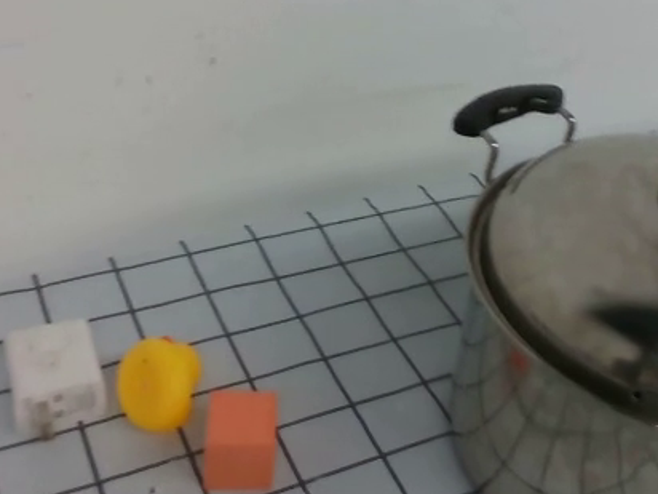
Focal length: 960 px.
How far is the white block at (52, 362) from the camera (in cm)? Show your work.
Real size ≈ 5.9 cm
Opposite edges: (46, 324), (63, 427)
Size in the image = √((63 - 46)² + (427 - 324)²) = 104 px
Distance from the camera = focal length × real size / size in the image = 960 × 5.9 / 104 = 54.5 cm
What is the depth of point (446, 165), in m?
0.75
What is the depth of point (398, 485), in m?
0.52
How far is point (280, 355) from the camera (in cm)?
59.0
